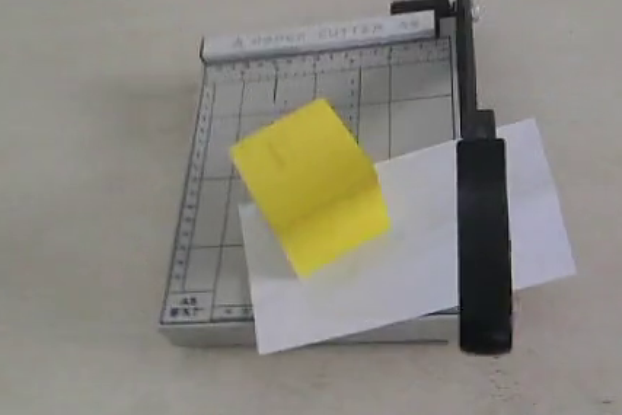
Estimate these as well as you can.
To get the paper at (311, 179) to the grey gridded board at (392, 92), which way does it have to go in the frame: down or up? Format: JSON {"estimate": "up"}
I need to know whether the paper at (311, 179) is too wide for fingers that open to 3.8 centimeters. Is it? Format: JSON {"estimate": true}
